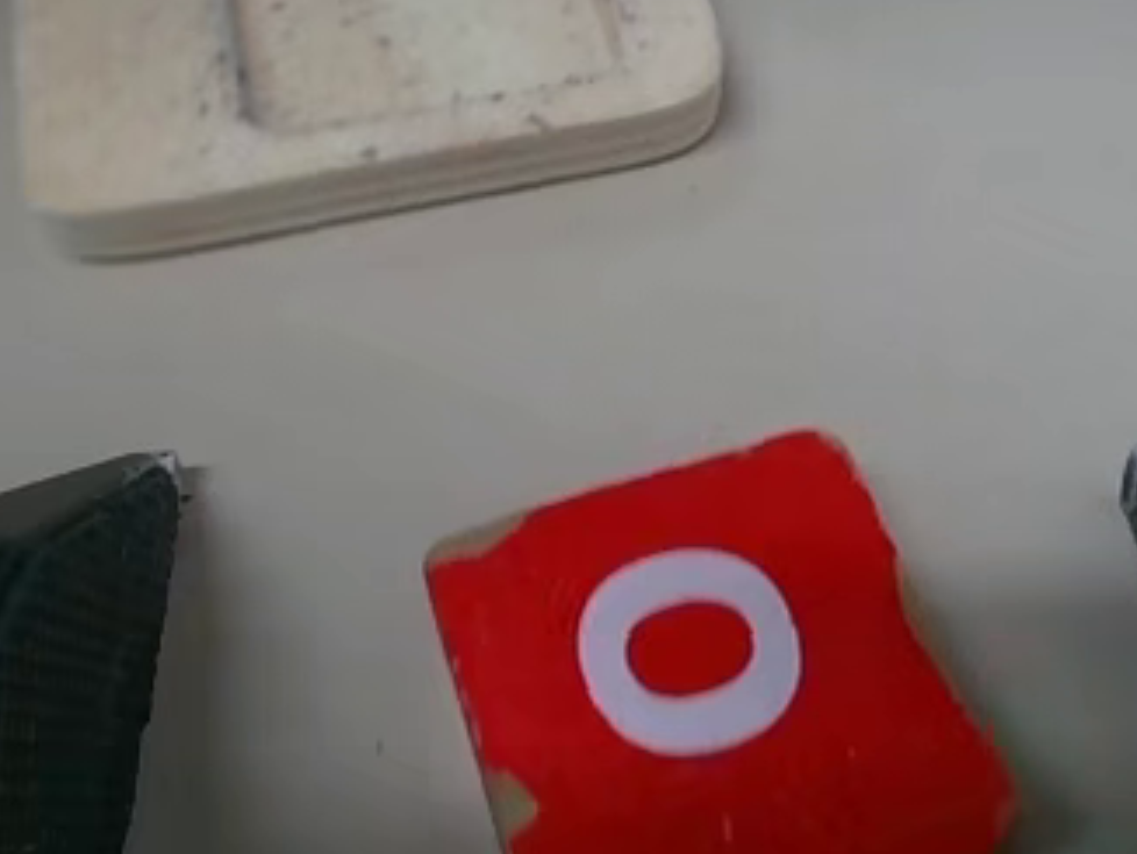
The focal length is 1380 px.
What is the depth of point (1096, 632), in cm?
9.5
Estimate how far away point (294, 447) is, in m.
0.103
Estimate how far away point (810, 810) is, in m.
0.083
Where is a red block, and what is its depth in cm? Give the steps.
Pixel: (730, 758)
Opposite edges: (485, 781), (919, 648)
Size in pixels = √((919 - 485)² + (781 - 648)²) = 454 px
Actual size ≈ 2.9 cm
Distance from the camera = focal length × actual size / size in pixels = 1380 × 2.9 / 454 = 8.8 cm
